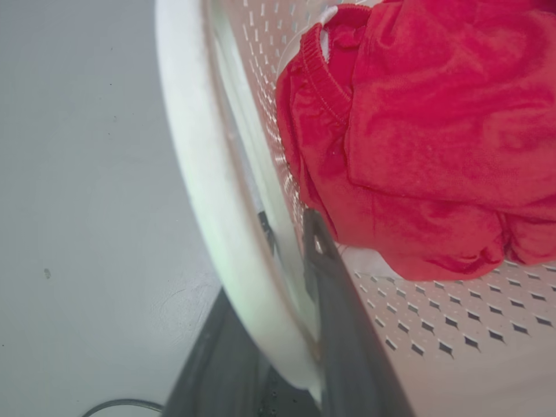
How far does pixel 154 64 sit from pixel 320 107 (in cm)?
33.5

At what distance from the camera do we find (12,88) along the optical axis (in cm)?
44.8

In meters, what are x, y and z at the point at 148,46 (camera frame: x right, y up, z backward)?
(-0.195, 0.244, -0.423)

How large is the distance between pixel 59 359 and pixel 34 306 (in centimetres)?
8.9

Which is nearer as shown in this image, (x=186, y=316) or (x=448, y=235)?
(x=448, y=235)

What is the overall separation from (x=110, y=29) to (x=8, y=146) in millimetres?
247

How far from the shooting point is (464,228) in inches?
7.26

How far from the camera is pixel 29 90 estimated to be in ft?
1.46

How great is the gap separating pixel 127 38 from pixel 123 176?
0.695 feet

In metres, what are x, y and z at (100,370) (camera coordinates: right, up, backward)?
(-0.256, -0.234, -0.418)

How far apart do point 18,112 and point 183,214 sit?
1.063ft

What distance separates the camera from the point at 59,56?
439 mm

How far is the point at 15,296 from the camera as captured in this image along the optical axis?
43.8 cm

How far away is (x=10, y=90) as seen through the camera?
1.471 feet

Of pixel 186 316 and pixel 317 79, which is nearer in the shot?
pixel 317 79

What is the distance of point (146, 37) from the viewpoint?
422 mm

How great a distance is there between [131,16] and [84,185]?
26.7 centimetres

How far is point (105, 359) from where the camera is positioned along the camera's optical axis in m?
0.42

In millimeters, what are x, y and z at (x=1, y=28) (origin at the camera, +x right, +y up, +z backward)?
(-452, 294, -446)

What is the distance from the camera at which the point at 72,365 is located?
423 millimetres
